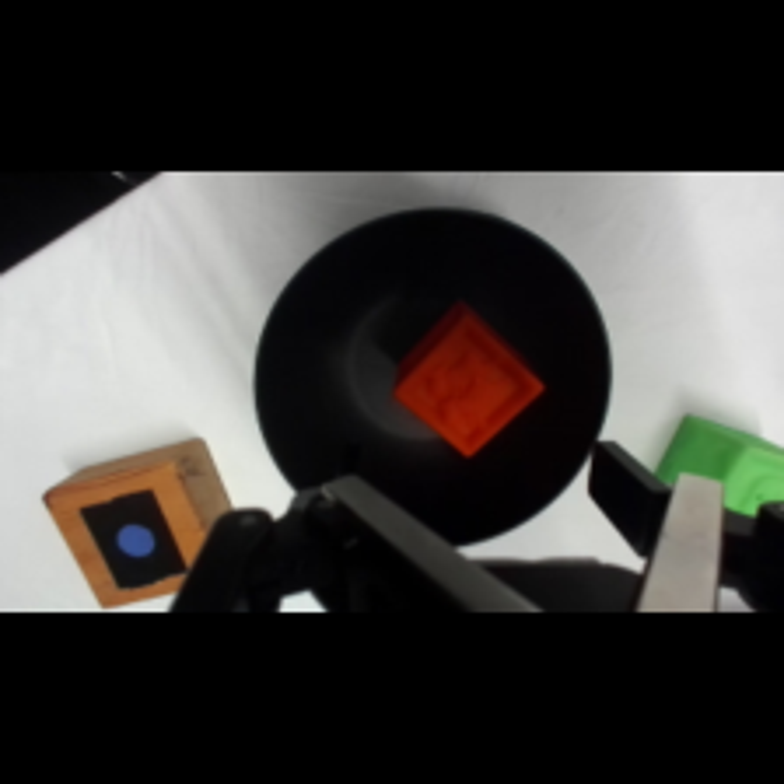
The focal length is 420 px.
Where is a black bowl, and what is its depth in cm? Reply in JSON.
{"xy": [334, 348], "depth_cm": 25.0}
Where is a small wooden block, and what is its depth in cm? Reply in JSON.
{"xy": [176, 491], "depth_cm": 24.9}
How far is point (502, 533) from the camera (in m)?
0.23
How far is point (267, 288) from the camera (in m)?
0.25
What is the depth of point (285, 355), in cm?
21.6
